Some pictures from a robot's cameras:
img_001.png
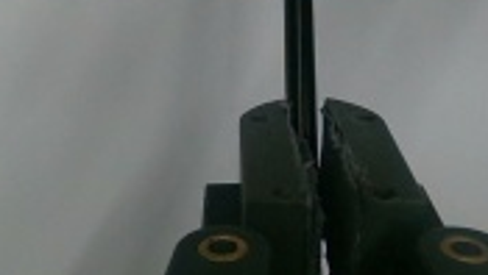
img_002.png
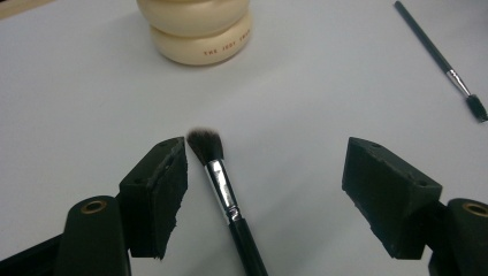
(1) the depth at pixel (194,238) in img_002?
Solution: 16.5 cm.
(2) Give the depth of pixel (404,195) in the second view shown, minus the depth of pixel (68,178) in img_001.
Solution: -9.5 cm.
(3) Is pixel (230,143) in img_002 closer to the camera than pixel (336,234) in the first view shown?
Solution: No.
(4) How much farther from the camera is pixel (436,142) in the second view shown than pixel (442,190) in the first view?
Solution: 3.3 cm.
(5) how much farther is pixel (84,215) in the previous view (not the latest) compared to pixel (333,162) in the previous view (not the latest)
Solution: 7.0 cm.
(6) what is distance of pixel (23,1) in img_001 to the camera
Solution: 17.8 cm.
